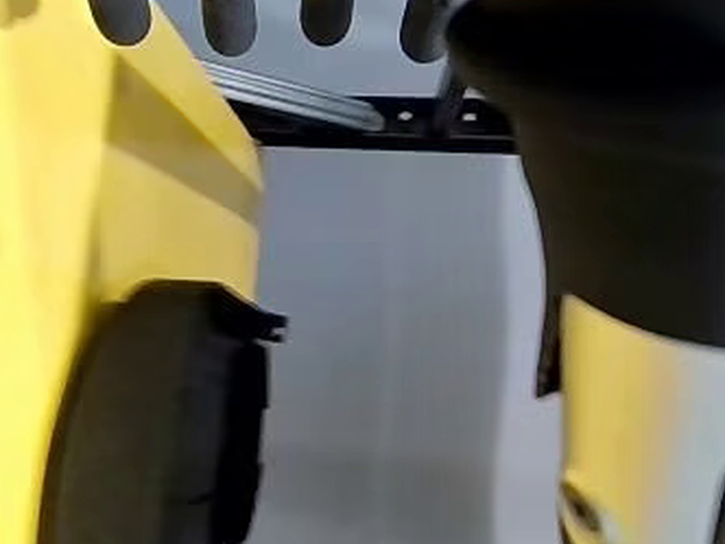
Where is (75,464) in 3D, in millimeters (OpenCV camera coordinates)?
(-94, 63, 220)

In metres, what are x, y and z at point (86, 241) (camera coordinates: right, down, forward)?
(-0.104, -0.011, 0.245)

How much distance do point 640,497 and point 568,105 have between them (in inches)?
1.63

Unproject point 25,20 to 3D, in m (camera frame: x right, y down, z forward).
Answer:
(-0.101, -0.076, 0.188)

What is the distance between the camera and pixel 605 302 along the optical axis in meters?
0.067

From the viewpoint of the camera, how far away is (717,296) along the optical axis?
62mm

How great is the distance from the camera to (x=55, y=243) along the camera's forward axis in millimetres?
220

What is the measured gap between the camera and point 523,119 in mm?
63

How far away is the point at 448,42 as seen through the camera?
2.59 inches

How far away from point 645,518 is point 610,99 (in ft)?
0.146

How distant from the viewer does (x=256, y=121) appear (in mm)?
588

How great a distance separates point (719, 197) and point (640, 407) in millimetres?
23

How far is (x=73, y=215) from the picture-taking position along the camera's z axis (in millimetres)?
232

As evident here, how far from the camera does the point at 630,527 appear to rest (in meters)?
0.078

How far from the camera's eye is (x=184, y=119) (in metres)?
0.367
